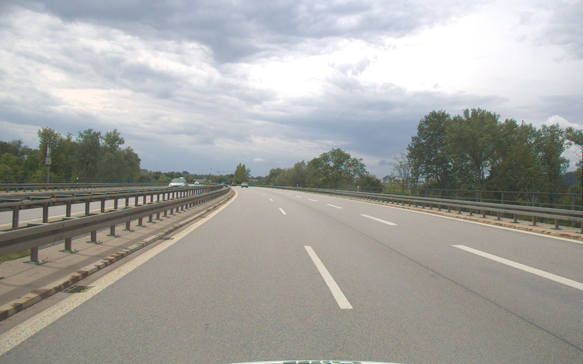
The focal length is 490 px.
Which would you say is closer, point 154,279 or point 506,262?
point 154,279

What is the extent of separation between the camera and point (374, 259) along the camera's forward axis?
982 centimetres

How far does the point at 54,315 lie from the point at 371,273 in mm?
4970

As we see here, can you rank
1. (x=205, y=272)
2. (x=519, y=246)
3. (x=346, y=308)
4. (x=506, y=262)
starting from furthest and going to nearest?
(x=519, y=246), (x=506, y=262), (x=205, y=272), (x=346, y=308)

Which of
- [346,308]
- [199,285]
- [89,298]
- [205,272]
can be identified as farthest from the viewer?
[205,272]

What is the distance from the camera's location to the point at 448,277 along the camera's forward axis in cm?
818

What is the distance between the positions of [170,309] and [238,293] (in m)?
1.18

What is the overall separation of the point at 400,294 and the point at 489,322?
1.55 m

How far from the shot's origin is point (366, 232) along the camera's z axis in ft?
50.4

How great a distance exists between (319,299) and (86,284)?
141 inches

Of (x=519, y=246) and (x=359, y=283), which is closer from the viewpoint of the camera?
(x=359, y=283)

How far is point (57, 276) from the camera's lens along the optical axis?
7219mm

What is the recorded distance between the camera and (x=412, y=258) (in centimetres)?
1014

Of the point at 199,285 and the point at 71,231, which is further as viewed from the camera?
the point at 71,231

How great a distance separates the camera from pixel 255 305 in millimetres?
6039

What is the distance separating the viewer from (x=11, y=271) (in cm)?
717

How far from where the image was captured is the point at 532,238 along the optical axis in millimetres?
13613

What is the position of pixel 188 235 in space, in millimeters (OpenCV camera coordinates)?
(-3089, 1535, 14045)

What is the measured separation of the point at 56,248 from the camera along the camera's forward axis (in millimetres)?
9233

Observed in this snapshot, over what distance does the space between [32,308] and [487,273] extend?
700 cm

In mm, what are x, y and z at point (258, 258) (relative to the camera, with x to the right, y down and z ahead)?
(-753, 1515, 9811)

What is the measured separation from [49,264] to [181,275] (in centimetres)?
213

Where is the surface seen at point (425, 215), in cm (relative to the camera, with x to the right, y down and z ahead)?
(610, 165, 2320)
